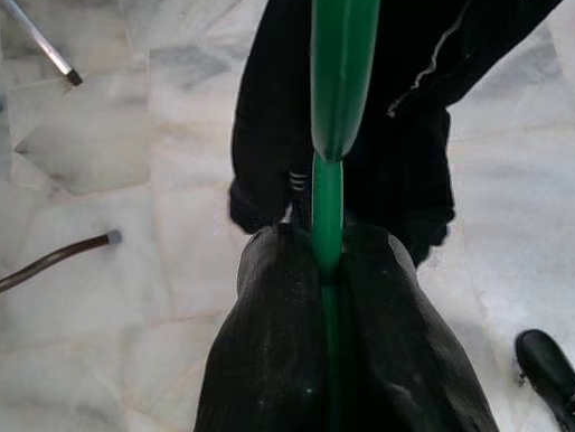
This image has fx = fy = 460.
nearer item, the spot at pixel (382, 292) vs the spot at pixel (553, 66) - the spot at pixel (382, 292)
nearer item, the spot at pixel (46, 196) vs the spot at pixel (440, 282) - the spot at pixel (440, 282)
the spot at pixel (27, 422) distance from lens - 0.838 m
the spot at pixel (498, 298) distance to camera - 0.788 m
the spot at pixel (94, 280) distance from viewpoint - 0.889 m
spatial distance the spot at pixel (382, 292) to the spot at pixel (553, 66) - 1.050 m
